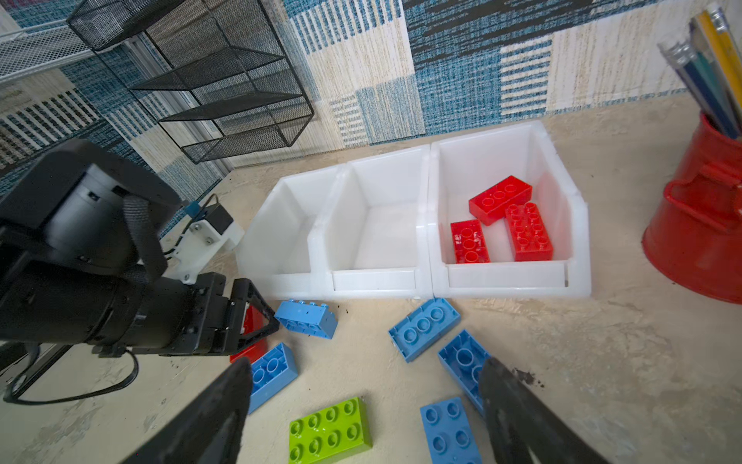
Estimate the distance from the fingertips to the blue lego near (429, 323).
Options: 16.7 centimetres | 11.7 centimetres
16.7 centimetres

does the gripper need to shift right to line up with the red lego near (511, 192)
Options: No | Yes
Yes

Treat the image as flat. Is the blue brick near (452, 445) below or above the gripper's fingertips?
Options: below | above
below

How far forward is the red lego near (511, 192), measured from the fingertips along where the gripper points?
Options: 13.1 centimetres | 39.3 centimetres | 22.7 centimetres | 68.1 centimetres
22.7 centimetres

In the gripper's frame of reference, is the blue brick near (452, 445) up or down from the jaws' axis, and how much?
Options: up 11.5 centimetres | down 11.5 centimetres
down 11.5 centimetres

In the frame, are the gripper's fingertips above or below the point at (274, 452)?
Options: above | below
above

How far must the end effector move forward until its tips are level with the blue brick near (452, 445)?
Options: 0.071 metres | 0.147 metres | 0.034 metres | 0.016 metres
0.034 metres

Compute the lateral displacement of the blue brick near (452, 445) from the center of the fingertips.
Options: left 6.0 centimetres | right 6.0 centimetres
right 6.0 centimetres

